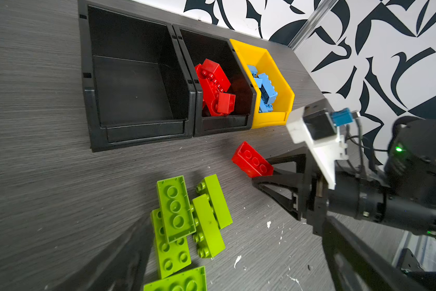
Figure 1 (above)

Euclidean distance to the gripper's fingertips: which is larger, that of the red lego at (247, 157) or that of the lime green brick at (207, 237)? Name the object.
the red lego
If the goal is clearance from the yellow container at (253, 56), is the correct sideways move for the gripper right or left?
left
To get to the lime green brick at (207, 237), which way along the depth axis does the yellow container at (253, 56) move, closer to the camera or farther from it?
closer
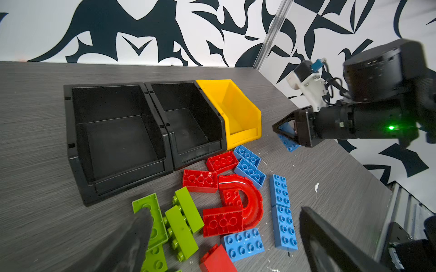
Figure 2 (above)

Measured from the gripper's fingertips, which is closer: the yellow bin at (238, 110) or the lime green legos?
the lime green legos
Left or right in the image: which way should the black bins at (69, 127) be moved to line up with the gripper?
right
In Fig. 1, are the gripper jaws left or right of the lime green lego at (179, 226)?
right
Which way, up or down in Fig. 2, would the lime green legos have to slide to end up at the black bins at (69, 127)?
up
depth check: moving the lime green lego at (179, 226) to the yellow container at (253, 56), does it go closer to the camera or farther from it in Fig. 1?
farther
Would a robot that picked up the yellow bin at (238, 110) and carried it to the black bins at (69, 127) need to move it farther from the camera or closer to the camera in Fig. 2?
closer
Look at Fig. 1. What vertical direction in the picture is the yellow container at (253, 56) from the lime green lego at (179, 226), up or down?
up
